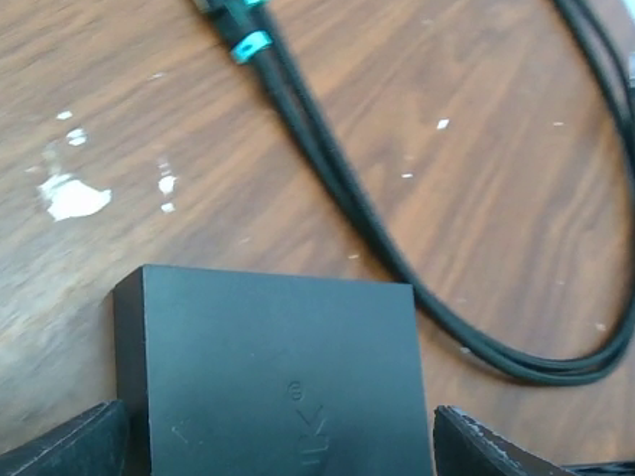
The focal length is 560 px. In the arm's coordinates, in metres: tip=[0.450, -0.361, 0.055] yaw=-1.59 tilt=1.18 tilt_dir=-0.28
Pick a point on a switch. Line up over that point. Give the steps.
Switch: pixel (286, 449)
Going straight down, the gripper lands at: (263, 418)
Error right in the image ≈ 0.007 m
Error up in the image ≈ -0.008 m
Image right, in the arm's axes = (cos(yaw), sin(yaw)) = (cos(-1.59), sin(-1.59)) = (-0.019, -1.000)
Image up, in the arm's axes = (-sin(yaw), cos(yaw)) = (1.000, -0.019)
Move = error right × image right + error up × image up = 0.007 × (-0.019, -1.000) + (-0.008) × (1.000, -0.019) = (-0.008, -0.007) m
New position = tip + move = (0.450, -0.361) + (-0.008, -0.007) = (0.442, -0.368) m
Length of the move = √((-0.008)² + (-0.007)²) = 0.011 m
Lined up before the move (within 0.02 m)? 0.011 < 0.02, so yes
